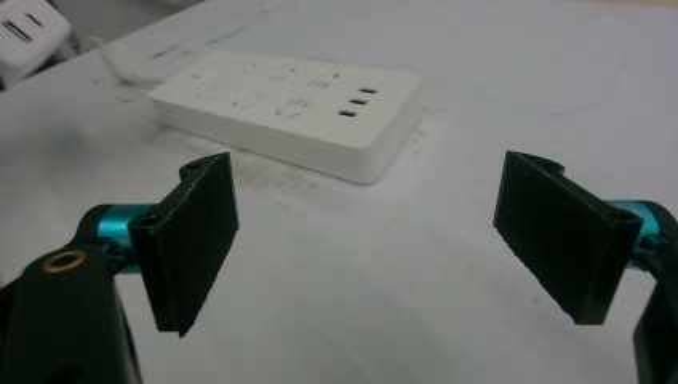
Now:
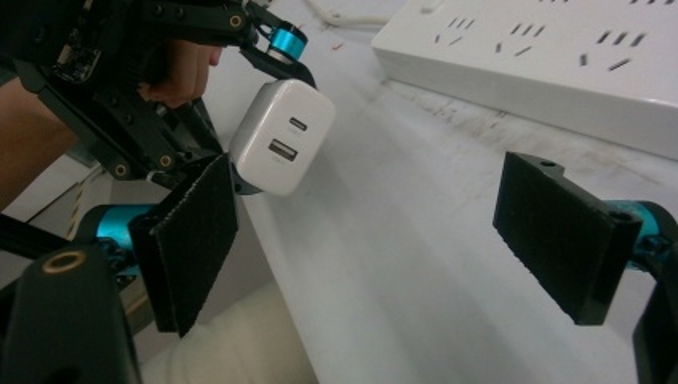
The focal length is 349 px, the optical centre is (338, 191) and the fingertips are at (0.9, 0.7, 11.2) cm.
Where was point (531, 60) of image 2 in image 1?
[252, 111]
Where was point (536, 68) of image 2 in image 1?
[253, 116]
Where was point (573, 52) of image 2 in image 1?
[274, 107]
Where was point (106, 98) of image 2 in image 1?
out of view
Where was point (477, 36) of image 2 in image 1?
[223, 95]
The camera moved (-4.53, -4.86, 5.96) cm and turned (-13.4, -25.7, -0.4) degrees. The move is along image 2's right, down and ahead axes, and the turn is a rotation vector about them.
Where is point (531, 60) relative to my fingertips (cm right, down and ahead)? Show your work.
Same point in image 1: (252, 111)
Lens distortion: small
Corrected for the turn = (252, 111) rotated by (13.4, 25.7, 0.4) degrees = (412, 18)
Disparity in x = 412 - 531 = -119 px
Pixels from centre = 412 - 338 = 74 px
Depth = (focal length · move right - pixels from centre · move ahead) / disparity = (349 · (-4.53) - 74 · 5.96) / (-119) = (-1580.97 - 441.04) / (-119) = -2022.01 / (-119) = 17.0 cm
Right of the camera ≈ 9.5 cm
Down from the camera ≈ -6.5 cm
From the fingertips = (right, down, depth) - fingertips = (9.5, -6.5, 17.0) - (0.9, 0.7, 11.2) = (8.6, -7.2, 5.8) cm
Would the fingertips close on that exact spot? no
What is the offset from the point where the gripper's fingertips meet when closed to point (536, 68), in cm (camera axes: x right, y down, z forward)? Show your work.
Same point in image 1: (253, 116)
Lens distortion: small
Corrected for the turn = (253, 116) rotated by (13.4, 25.7, 0.4) degrees = (413, 24)
Disparity in x = 413 - 536 = -123 px
Pixels from centre = 413 - 338 = 75 px
Depth = (focal length · move right - pixels from centre · move ahead) / disparity = (349 · (-4.53) - 75 · 5.96) / (-123) = (-1580.97 - 447) / (-123) = -2027.97 / (-123) = 16.5 cm
Right of the camera ≈ 9.5 cm
Down from the camera ≈ -5.9 cm
From the fingertips = (right, down, depth) - fingertips = (9.5, -5.9, 16.5) - (0.9, 0.7, 11.2) = (8.6, -6.6, 5.3) cm
Would the fingertips close on that exact spot? no
